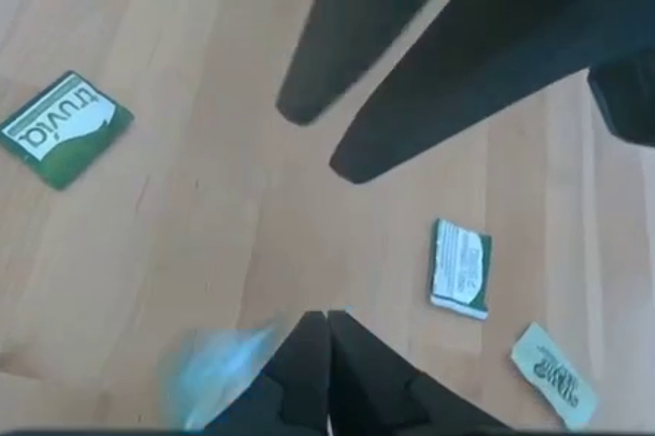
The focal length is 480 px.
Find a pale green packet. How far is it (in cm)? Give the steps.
Location: (547, 369)
Edge pixels: (521, 338), (589, 419)
Apparent size = sqrt((589 - 521)^2 + (419 - 338)^2) = 106 px
Actual size ≈ 6.3 cm
Depth = focal length * actual size / apparent size = 480 * 6.3 / 106 = 28.5 cm
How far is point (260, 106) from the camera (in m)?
0.266
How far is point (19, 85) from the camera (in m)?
0.226
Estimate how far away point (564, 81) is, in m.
0.356
